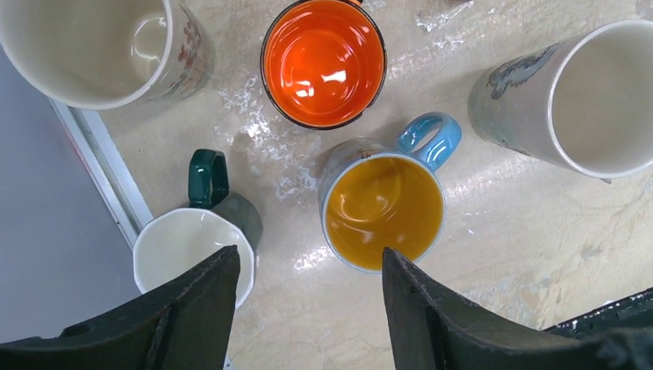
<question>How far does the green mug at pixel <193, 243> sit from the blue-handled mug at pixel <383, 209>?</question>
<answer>0.179 m</answer>
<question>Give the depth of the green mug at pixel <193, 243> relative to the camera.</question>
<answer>0.258 m</answer>
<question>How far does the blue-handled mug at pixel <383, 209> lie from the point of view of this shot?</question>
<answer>0.361 m</answer>
